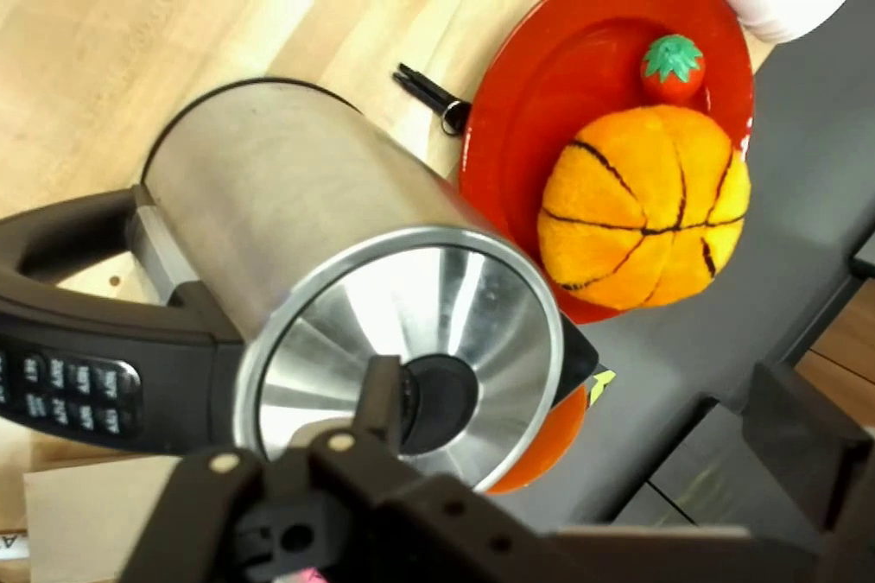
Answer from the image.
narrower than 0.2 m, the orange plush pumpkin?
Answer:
Yes
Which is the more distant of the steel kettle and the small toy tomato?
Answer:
The small toy tomato
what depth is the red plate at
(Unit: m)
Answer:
0.418 m
